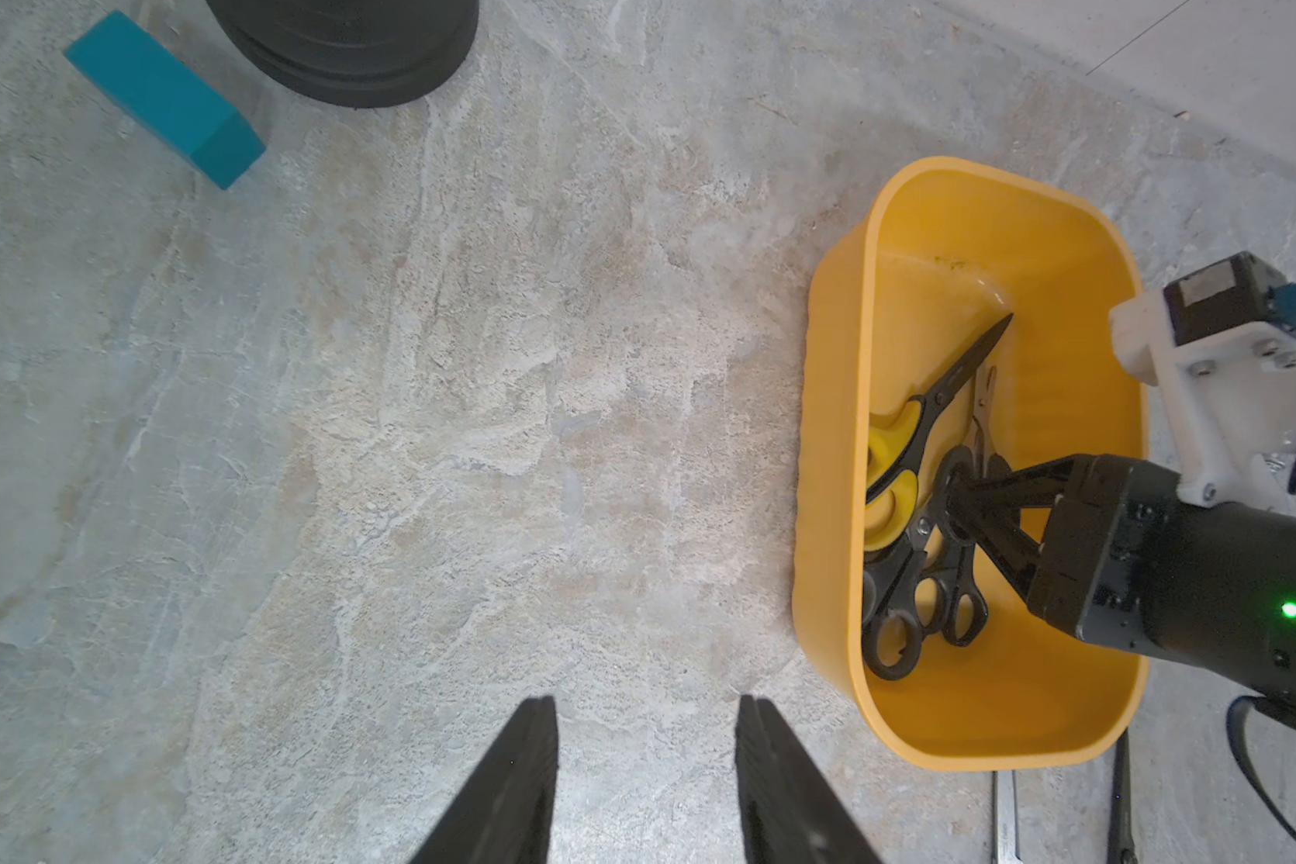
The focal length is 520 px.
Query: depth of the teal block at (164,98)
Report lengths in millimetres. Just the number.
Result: 187
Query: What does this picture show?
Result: A black robot gripper reaches into a yellow bin holding several pairs of scissors on a mottled grey surface.
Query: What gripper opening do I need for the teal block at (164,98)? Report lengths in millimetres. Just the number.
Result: 25
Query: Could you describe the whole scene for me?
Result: A mottled, stone-like grey surface fills most of the view, with a yellow bin of scissors on the right and a black robot gripper reaching into it. A teal block and a round black object sit at the upper left. The two dark fingers of another gripper poke in from the bottom edge.
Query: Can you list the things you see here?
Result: Yellow bin, scissors, teal block, round black object, robot grippers
